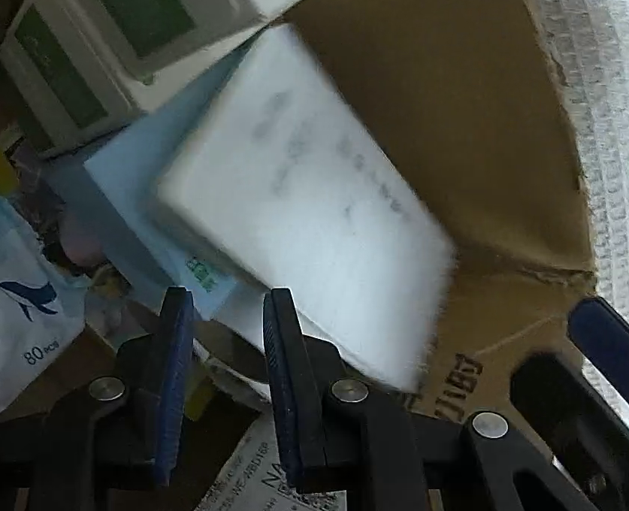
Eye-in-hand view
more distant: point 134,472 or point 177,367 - Point 177,367.
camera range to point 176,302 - 11 centimeters.
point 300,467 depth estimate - 7 centimeters.
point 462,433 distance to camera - 8 centimeters.
